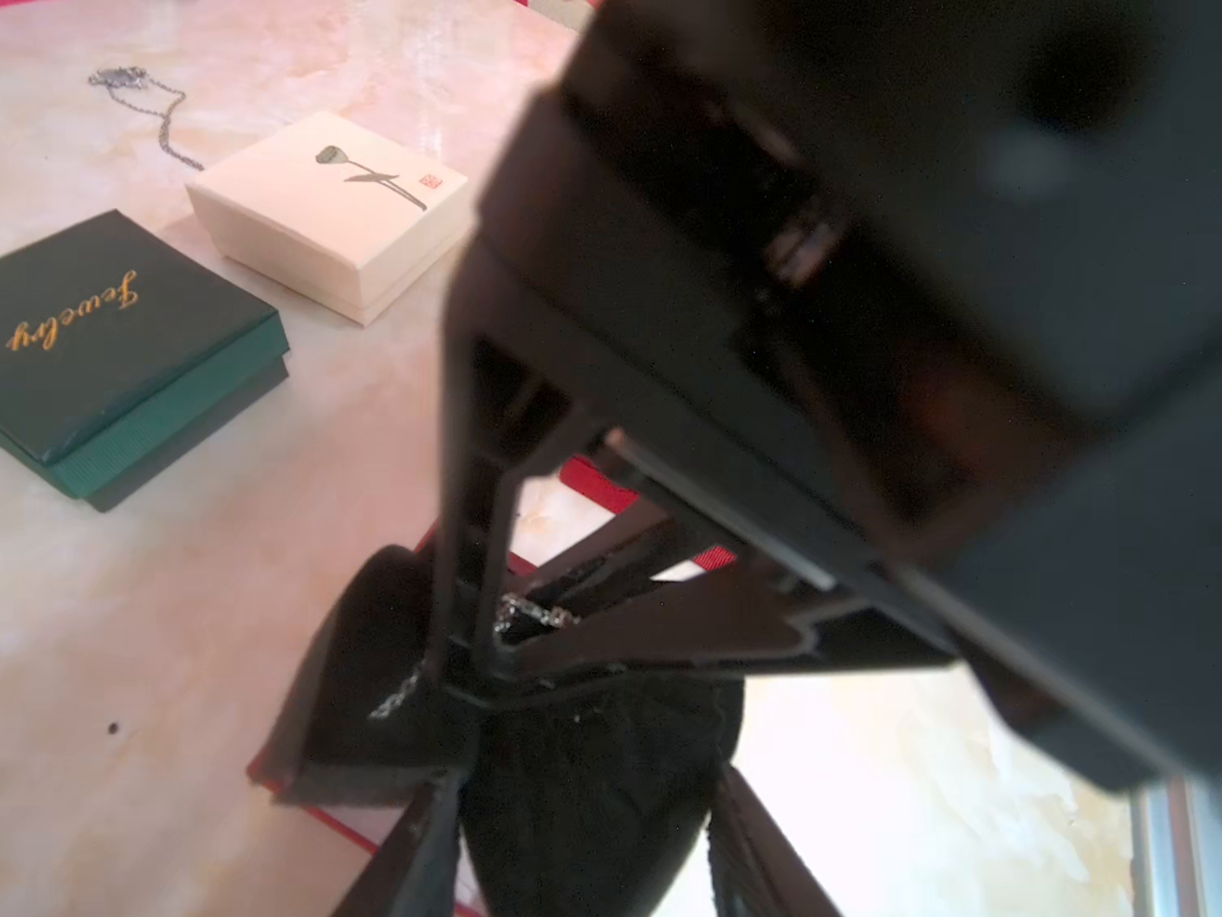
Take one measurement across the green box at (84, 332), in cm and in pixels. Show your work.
Real span ≈ 9.0 cm
Opposite edges: (0, 446), (156, 236)
Span in pixels = √((156 − 0)² + (446 − 236)²) = 262 px
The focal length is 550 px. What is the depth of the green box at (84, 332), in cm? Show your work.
Distance from the camera = focal length × real span / span in pixels = 550 × 9.0 / 262 = 18.9 cm
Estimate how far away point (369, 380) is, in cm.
23.9
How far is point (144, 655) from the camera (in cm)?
16.6
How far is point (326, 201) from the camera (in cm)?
24.4
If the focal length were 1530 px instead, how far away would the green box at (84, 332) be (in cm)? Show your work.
Distance from the camera = focal length × real span / span in pixels = 1530 × 9.0 / 262 = 52.6 cm
